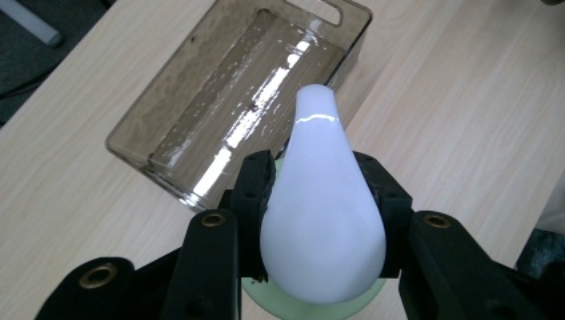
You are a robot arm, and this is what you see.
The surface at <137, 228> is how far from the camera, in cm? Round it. It's about 34 centimeters away.
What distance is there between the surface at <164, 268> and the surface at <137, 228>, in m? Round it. ~0.31 meters
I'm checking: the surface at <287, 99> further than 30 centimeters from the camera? yep
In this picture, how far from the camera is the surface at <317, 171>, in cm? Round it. About 9 centimeters from the camera.
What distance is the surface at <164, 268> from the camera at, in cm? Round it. Estimated at 7 centimeters.
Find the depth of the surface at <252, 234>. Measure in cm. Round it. I'd say 8 centimeters.
